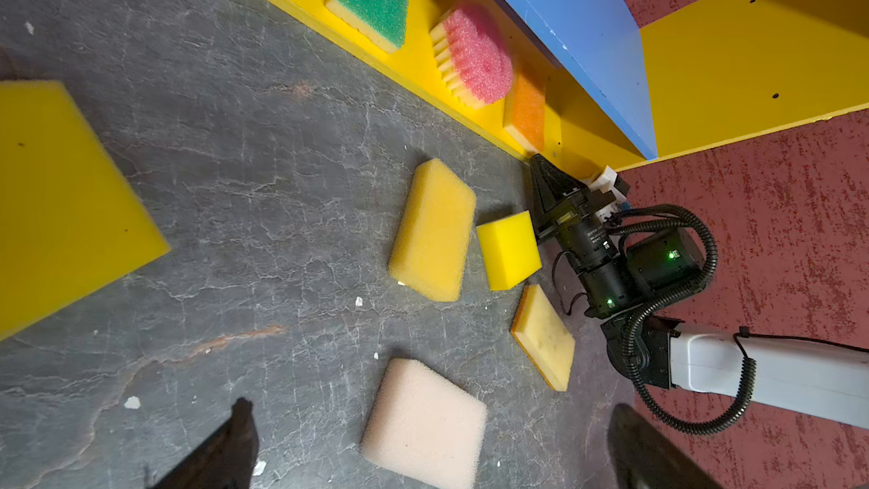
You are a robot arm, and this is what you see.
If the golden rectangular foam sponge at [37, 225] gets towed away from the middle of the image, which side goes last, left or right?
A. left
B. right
B. right
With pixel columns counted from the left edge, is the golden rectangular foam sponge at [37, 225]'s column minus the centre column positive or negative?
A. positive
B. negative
B. negative
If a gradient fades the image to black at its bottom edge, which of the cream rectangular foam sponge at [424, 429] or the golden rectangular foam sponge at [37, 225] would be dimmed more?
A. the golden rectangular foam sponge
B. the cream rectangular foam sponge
B. the cream rectangular foam sponge
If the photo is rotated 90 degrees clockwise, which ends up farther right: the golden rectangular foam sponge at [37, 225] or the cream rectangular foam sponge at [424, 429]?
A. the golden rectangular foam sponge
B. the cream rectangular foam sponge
A. the golden rectangular foam sponge
